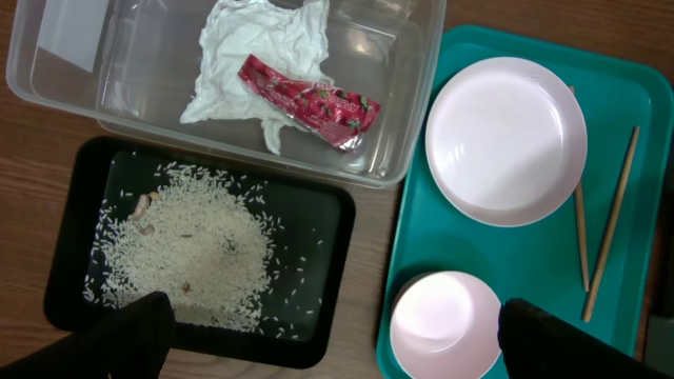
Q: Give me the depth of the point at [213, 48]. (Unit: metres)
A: 0.340 m
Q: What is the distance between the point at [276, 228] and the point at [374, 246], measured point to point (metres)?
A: 0.110 m
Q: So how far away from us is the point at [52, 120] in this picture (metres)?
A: 0.351 m
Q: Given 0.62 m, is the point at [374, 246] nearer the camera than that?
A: yes
